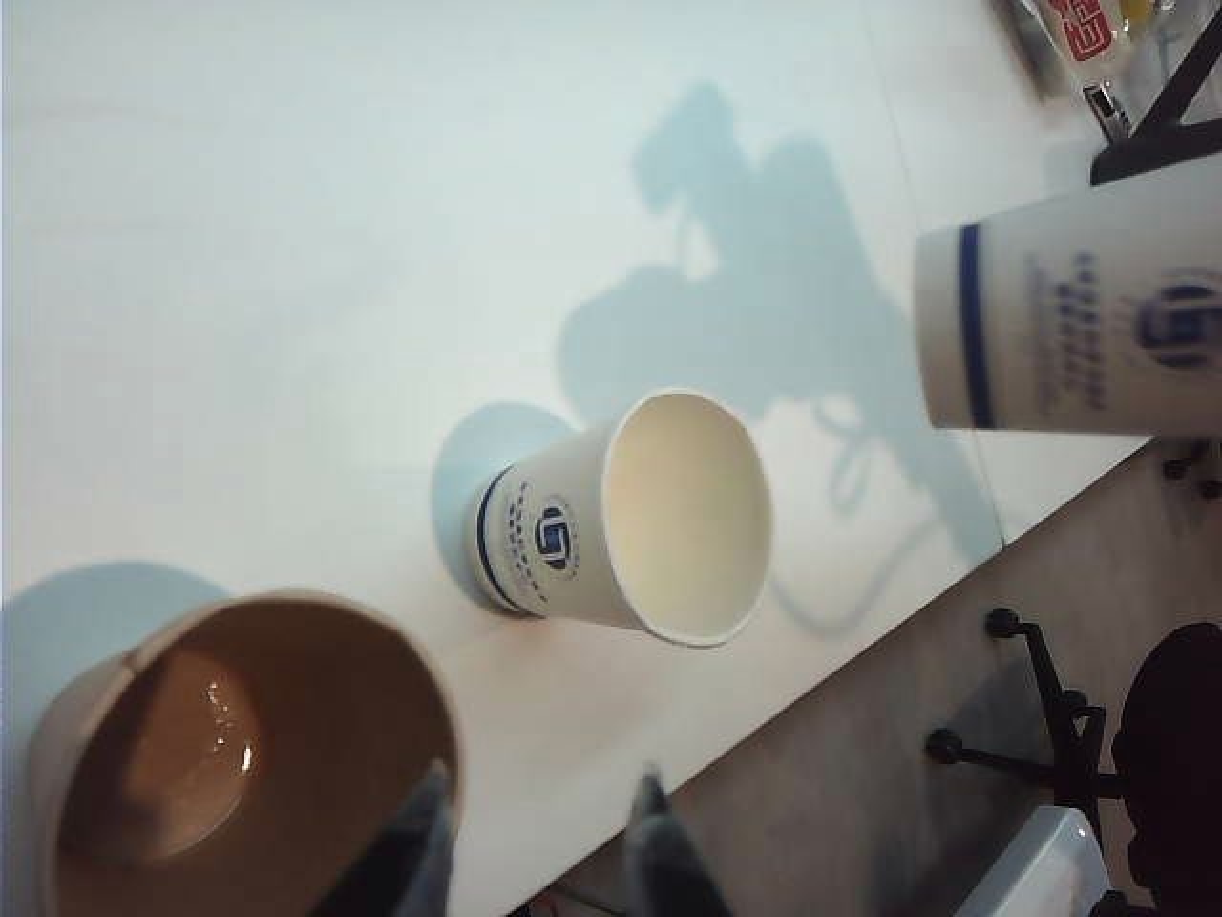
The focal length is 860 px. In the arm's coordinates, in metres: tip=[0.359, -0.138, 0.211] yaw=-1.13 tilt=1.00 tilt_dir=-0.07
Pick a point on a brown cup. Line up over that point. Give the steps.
Brown cup: at (230, 753)
Where the gripper would land: (168, 761)
Offset right in the picture ≈ 0.014 m
Offset up in the picture ≈ 0.002 m
Picture right, in the arm's axes = (cos(yaw), sin(yaw)) = (cos(-1.13), sin(-1.13)) = (0.427, -0.904)
Picture up, in the arm's axes = (-sin(yaw), cos(yaw)) = (0.904, 0.427)
Move = offset right · picture right + offset up · picture up = 0.014 · (0.427, -0.904) + 0.002 · (0.904, 0.427) = (0.008, -0.012) m
New position = tip + move = (0.359, -0.138) + (0.008, -0.012) = (0.367, -0.150) m
Distance to move = √(0.008² + (-0.012)²) = 0.014 m
Lined up to begin with (within 0.02 m)? 0.014 < 0.02, so yes
